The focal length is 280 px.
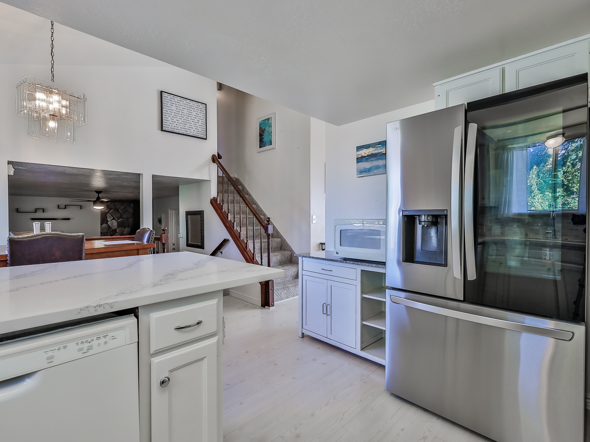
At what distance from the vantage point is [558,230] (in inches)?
55.6

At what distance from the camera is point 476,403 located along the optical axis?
5.38 feet

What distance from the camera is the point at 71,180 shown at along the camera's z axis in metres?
5.01

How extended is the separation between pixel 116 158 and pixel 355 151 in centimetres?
367

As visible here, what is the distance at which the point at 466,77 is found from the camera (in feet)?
6.42

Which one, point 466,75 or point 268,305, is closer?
point 466,75

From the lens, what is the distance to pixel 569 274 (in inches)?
54.8

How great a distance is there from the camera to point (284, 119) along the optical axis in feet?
18.2

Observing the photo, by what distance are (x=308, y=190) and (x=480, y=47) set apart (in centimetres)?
350

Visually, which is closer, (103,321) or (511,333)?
(103,321)

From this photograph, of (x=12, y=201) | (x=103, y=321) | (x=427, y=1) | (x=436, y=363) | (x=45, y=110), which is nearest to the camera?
(x=103, y=321)

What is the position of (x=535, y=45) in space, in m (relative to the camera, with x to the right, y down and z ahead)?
(1.36, -1.00, 1.69)

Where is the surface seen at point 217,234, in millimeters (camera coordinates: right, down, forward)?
(-1437, 247, 5125)

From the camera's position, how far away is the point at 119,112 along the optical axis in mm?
4341

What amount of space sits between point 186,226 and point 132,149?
208 centimetres

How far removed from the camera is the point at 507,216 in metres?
1.53

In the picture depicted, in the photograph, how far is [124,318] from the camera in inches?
37.5

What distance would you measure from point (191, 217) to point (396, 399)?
16.5 ft

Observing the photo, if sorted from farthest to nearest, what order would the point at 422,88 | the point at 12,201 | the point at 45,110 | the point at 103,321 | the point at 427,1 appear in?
the point at 12,201 → the point at 45,110 → the point at 422,88 → the point at 427,1 → the point at 103,321

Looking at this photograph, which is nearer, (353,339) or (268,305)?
(353,339)

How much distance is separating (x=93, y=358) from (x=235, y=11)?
159 cm

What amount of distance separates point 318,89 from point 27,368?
90.0 inches

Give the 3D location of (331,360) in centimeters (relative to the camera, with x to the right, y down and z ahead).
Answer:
(31, 121, 249)
